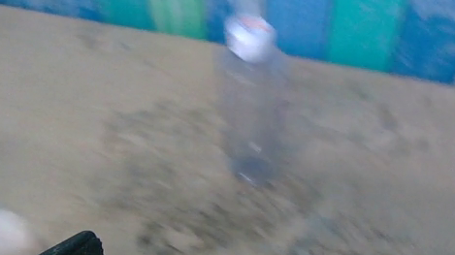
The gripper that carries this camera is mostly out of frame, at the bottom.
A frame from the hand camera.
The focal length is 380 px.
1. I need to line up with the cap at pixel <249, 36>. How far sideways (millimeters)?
left 28 mm
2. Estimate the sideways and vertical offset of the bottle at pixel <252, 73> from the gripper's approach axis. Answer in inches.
left 1.0 in; down 1.2 in
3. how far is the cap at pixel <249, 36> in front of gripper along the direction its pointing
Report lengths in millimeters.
209 mm
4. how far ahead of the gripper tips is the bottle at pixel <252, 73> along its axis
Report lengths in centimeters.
20.8 cm
